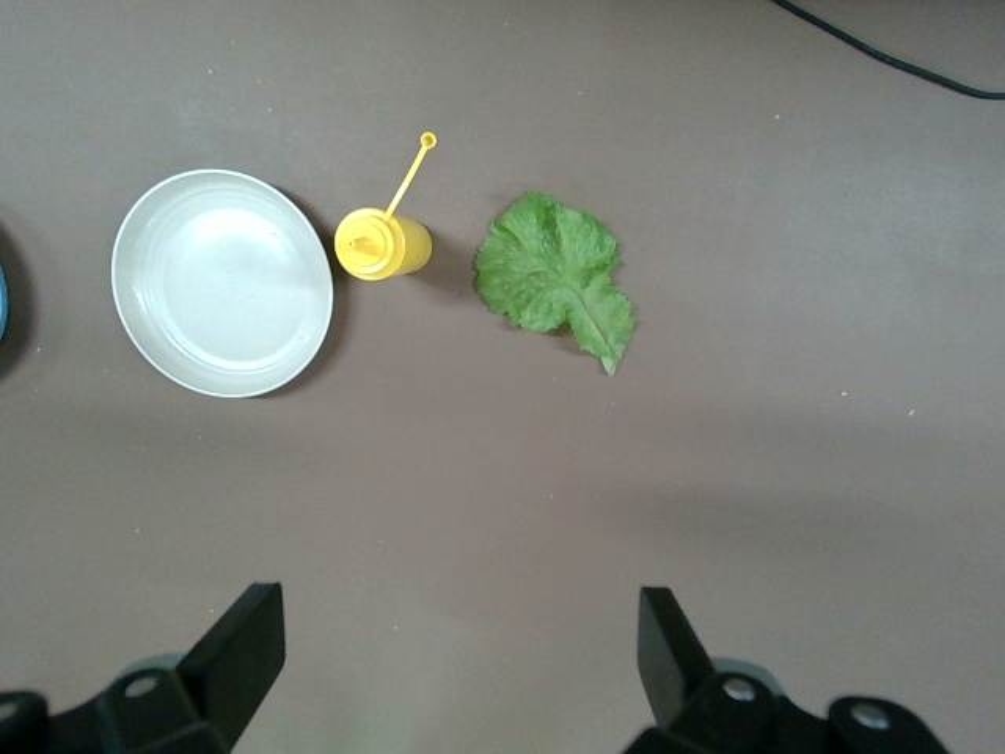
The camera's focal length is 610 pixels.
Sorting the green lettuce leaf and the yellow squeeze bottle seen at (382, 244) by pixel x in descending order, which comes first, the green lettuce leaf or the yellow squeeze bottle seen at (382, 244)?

the green lettuce leaf

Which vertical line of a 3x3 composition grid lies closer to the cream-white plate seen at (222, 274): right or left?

left

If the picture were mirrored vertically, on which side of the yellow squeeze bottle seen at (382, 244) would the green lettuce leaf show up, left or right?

right

